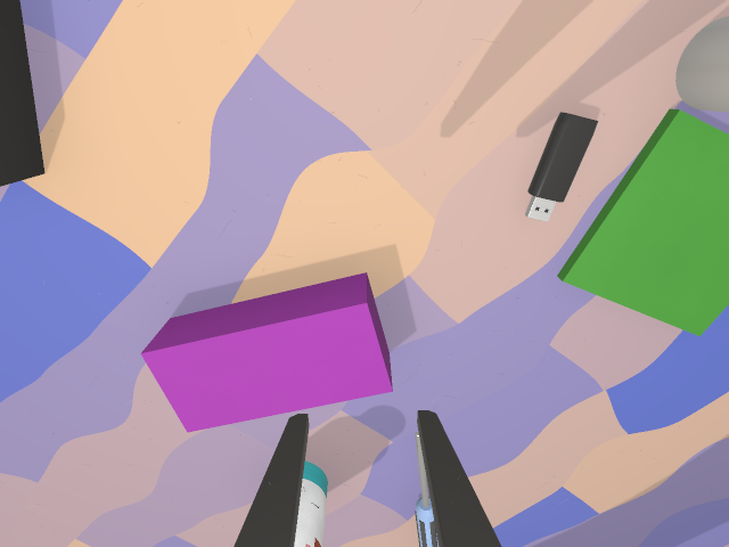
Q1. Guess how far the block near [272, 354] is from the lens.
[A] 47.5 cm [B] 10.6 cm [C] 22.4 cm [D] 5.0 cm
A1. C

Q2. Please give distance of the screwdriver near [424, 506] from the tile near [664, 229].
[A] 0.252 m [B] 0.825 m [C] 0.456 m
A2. A

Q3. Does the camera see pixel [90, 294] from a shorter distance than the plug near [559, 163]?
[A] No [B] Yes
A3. A

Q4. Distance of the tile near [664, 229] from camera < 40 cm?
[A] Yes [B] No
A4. A

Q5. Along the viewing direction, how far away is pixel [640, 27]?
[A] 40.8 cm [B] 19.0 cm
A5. B

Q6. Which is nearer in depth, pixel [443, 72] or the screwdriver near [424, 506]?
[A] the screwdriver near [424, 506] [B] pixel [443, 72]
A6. B

